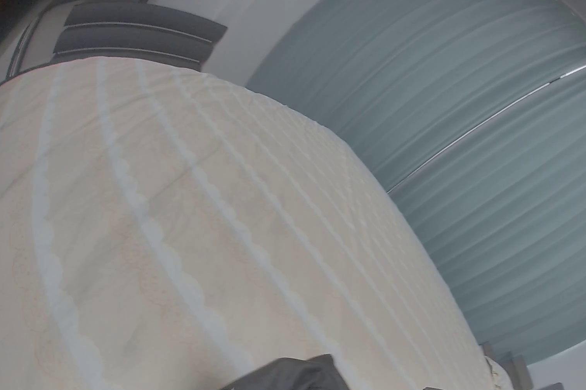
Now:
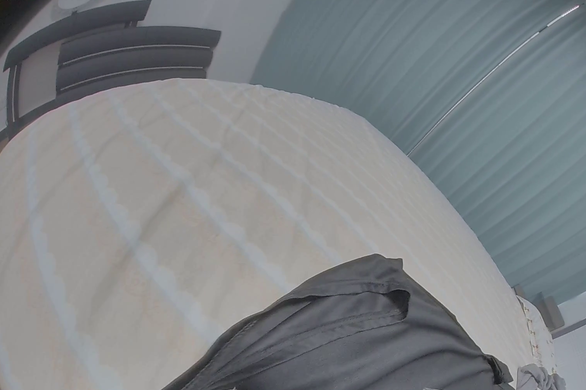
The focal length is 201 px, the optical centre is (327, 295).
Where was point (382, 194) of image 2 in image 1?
[321, 238]
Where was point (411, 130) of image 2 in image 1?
[396, 166]
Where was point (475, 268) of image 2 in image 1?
[447, 341]
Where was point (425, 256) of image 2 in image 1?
[372, 353]
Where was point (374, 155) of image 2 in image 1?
[337, 181]
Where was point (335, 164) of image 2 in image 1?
[244, 182]
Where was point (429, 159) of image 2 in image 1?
[410, 200]
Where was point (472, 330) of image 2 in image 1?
out of view
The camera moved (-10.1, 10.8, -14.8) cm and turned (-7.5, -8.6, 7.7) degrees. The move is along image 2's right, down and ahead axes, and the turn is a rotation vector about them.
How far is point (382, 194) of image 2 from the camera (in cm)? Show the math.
Match in image 1: (321, 238)
Lens distortion: too large to triangulate
Depth by eye ~ 40.4 cm
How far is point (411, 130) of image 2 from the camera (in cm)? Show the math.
Match in image 1: (396, 166)
Lens distortion: too large to triangulate
Depth by eye ~ 106.0 cm
